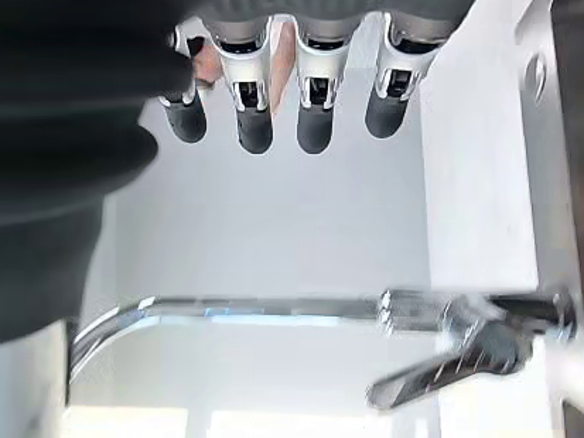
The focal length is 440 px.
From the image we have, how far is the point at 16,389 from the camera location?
6.4 cm

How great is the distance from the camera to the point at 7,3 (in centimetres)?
4.7

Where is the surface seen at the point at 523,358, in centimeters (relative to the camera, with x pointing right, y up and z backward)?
(16.4, -9.9, -32.9)

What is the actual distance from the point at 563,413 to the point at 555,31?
0.317 meters

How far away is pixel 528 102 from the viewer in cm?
42.3

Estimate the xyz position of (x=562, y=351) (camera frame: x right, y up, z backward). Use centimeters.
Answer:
(22.7, -11.1, -39.1)

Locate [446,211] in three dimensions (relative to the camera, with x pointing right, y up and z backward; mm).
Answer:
(291, 15, -858)

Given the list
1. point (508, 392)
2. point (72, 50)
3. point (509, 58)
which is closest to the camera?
point (72, 50)

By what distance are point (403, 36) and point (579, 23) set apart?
0.309m

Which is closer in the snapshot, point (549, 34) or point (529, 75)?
point (549, 34)

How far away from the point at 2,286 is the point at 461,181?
74.8cm

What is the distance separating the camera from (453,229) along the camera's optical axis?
2.661 feet

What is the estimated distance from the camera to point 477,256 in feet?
2.194

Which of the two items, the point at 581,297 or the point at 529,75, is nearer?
the point at 581,297

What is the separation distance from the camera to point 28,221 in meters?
0.057

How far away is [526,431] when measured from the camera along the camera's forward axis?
49.9 cm

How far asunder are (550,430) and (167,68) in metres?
0.496

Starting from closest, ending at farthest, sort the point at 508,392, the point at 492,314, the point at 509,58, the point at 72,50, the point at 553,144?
the point at 72,50
the point at 492,314
the point at 553,144
the point at 509,58
the point at 508,392

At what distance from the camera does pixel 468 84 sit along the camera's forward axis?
661 mm

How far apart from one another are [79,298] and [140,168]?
22 millimetres

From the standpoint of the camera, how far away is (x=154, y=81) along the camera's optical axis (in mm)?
65

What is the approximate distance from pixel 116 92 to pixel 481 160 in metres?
0.633
